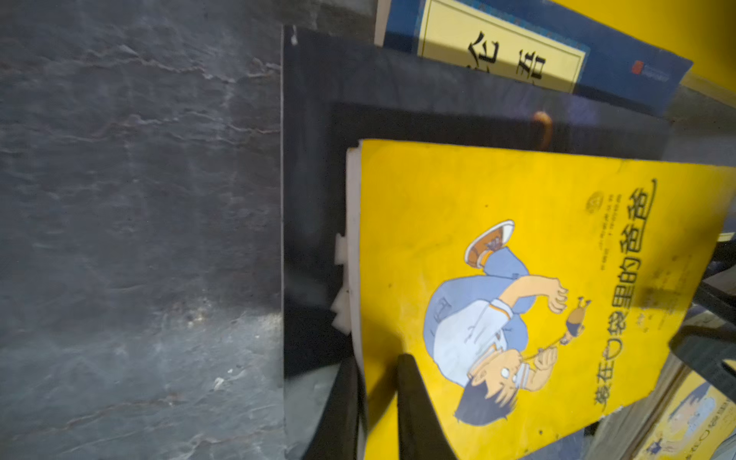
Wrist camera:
Q1. Is the separation between the pale-yellow label at (621, 59) and the tool tip below 10 centimeters?
A1. No.

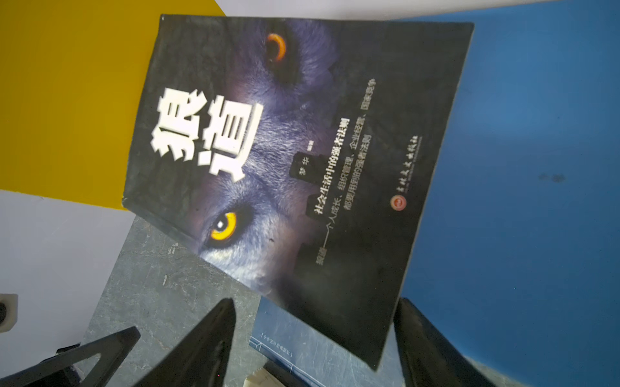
Q2. Is the separation between the black wolf-cover book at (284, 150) and the tool tip below 13 centimeters?
A2. Yes.

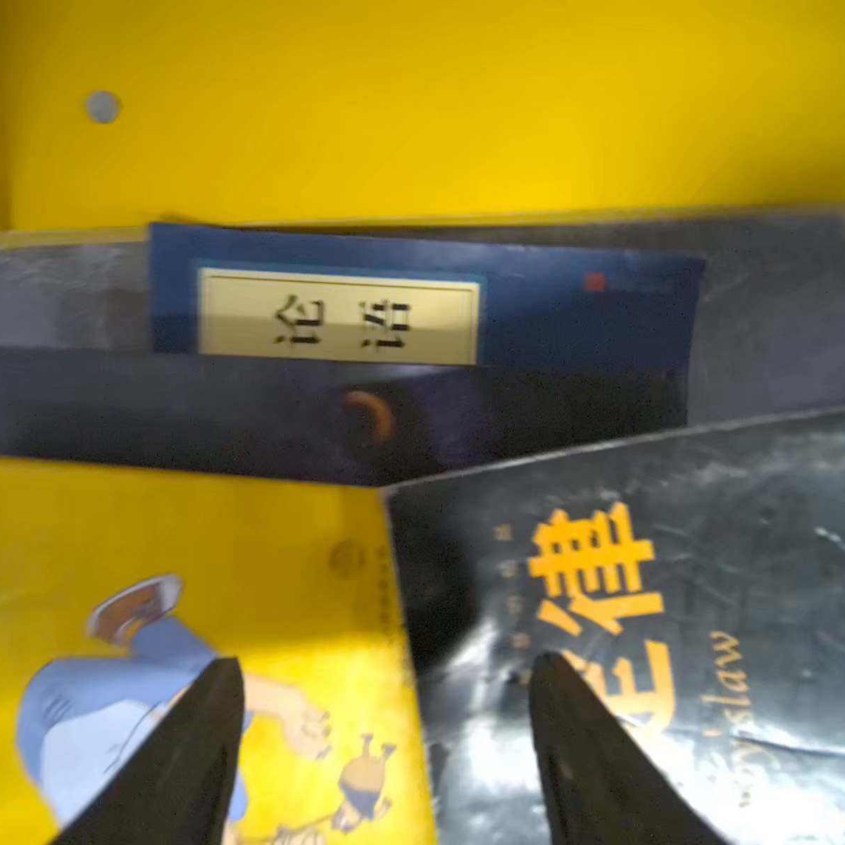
Q3. Is the separation between the pale label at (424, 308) and the tool tip below 20 centimeters?
A3. Yes.

